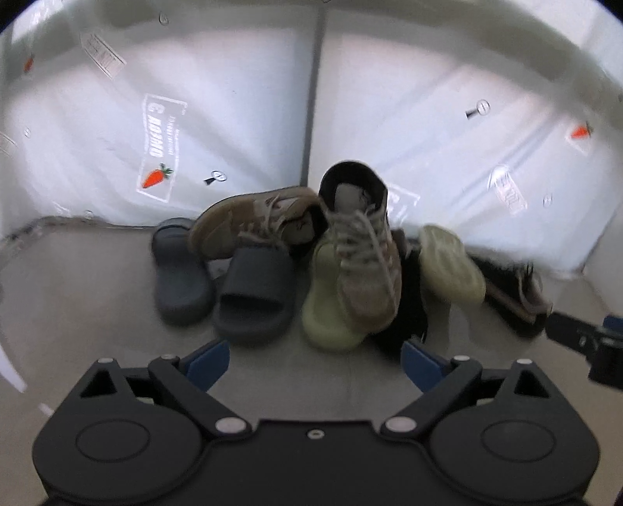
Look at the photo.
what is distance of point 330,367 to the camera
a. 87 mm b. 345 mm c. 173 mm
Answer:
b. 345 mm
How far does point 328,38 lie from the point of view of this shot?
a. 1984 mm b. 372 mm c. 1136 mm d. 650 mm
Answer:
b. 372 mm
Between point 483,214 and point 225,145, what's closest to the camera?
a. point 483,214 b. point 225,145
Answer:
b. point 225,145
